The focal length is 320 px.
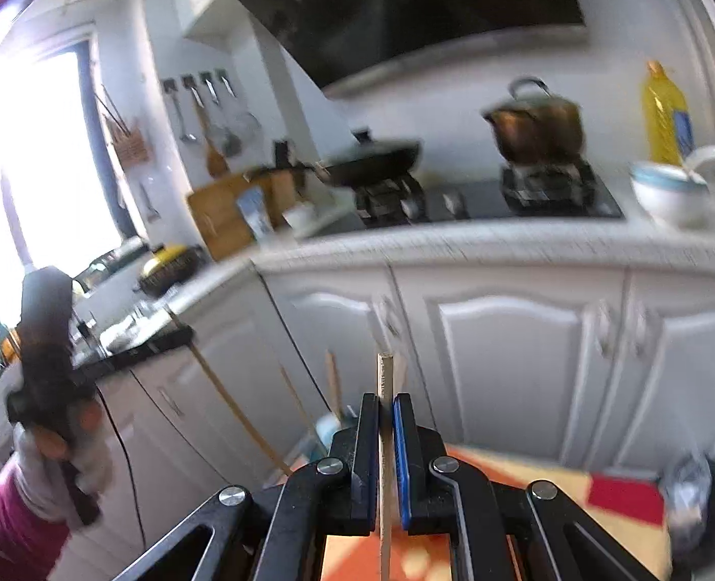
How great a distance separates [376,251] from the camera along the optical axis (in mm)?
594

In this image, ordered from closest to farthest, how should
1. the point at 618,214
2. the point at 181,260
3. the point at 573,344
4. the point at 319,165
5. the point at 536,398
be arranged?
the point at 618,214, the point at 573,344, the point at 536,398, the point at 319,165, the point at 181,260

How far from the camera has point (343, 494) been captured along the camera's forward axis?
0.068 m

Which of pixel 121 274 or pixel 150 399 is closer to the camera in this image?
pixel 150 399

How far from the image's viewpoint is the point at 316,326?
2.870ft

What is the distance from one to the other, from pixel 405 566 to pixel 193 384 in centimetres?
67.2

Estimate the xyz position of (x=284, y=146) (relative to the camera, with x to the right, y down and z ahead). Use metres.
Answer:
(-0.266, -0.525, 1.035)

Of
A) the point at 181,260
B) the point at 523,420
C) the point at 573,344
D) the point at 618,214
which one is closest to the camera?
the point at 618,214

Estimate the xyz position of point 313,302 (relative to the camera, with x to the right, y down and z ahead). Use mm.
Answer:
(-117, 31, 826)

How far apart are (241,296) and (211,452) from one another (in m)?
0.456

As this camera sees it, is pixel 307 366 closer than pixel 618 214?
No

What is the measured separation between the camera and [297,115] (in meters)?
1.149

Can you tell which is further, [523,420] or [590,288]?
[523,420]

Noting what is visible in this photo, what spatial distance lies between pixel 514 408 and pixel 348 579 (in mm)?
520

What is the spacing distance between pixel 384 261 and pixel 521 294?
0.258 meters

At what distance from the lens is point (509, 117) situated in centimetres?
51.2

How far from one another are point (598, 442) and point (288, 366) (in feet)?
3.023

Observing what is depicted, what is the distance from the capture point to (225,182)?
3.480ft

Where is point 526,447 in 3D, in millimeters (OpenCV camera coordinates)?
(436, 401, 658)

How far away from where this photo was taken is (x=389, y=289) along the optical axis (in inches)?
25.73

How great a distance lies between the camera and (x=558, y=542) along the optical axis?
0.038 m

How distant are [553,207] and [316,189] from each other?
940mm

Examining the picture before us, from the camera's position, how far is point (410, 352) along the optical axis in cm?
71.7
